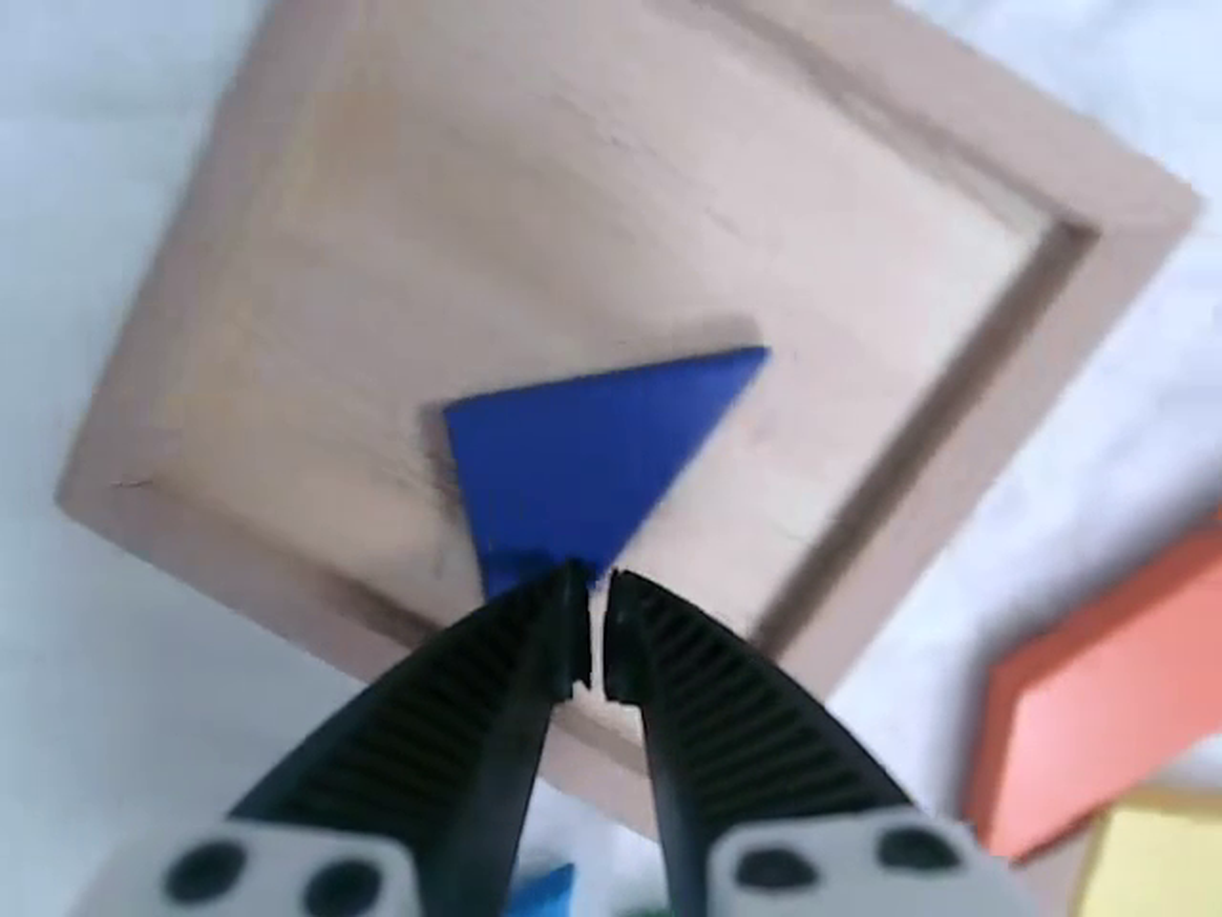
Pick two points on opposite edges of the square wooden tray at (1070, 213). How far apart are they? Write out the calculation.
Physical span ~ 12.1 cm
Edge pixels: (220, 112), (956, 526)
Span in the image = sqrt((956 - 220)**2 + (526 - 112)**2) = 844 px
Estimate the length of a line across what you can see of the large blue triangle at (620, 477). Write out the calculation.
Physical span ~ 2.5 cm
Edge pixels: (602, 372), (631, 536)
Span in the image = sqrt((631 - 602)**2 + (536 - 372)**2) = 167 px
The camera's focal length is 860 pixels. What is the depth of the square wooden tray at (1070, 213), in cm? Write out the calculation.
Distance from the camera = focal length * physical span / span in the image = 860 * 12.1 / 844 = 12.3 cm
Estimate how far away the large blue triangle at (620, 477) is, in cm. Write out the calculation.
Distance from the camera = focal length * physical span / span in the image = 860 * 2.5 / 167 = 12.9 cm
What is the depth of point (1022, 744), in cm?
12.8
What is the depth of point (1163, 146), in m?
0.116
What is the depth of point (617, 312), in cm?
12.4
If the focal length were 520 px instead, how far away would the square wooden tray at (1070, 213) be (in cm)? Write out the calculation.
Distance from the camera = focal length * physical span / span in the image = 520 * 12.1 / 844 = 7.5 cm
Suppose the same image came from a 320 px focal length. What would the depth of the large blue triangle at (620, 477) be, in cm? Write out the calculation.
Distance from the camera = focal length * physical span / span in the image = 320 * 2.5 / 167 = 4.8 cm
